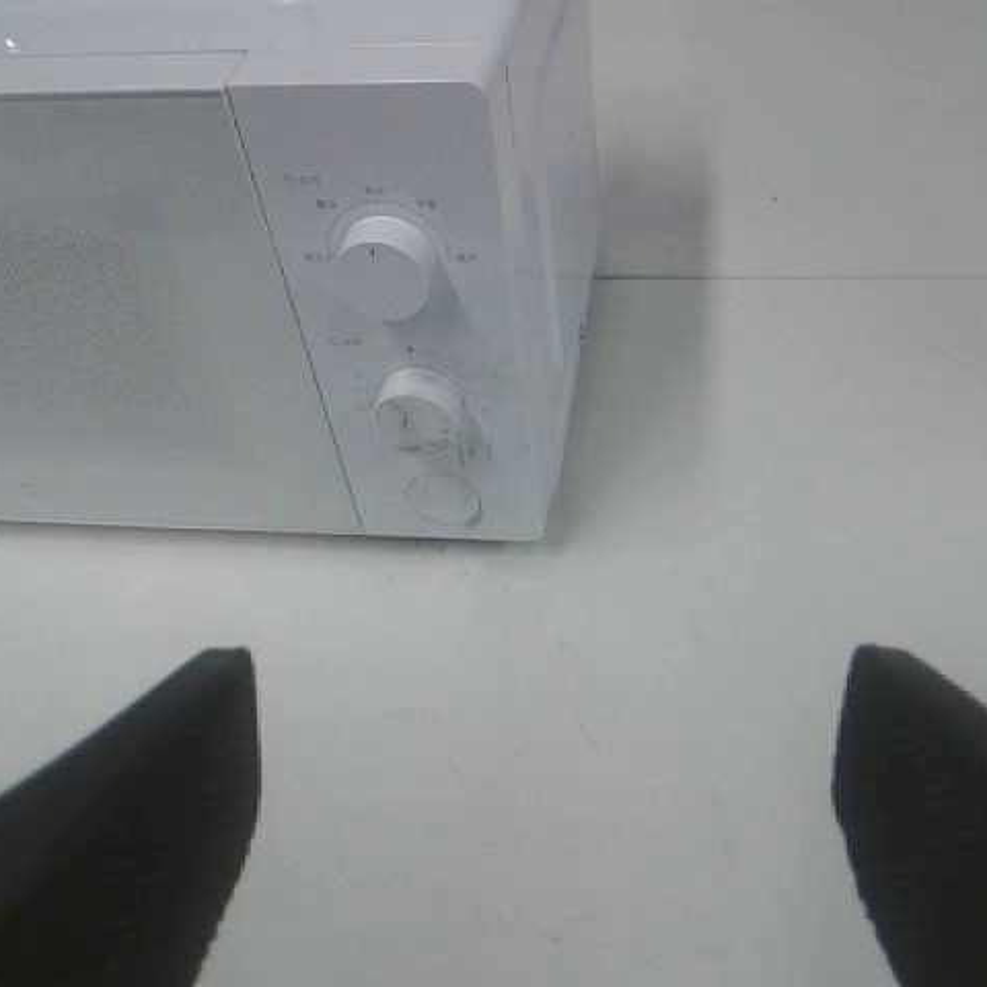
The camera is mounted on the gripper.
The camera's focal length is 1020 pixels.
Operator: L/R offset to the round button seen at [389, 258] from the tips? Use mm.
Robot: Looks like 52 mm left.
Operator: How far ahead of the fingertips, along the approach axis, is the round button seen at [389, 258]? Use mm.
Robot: Something like 275 mm.
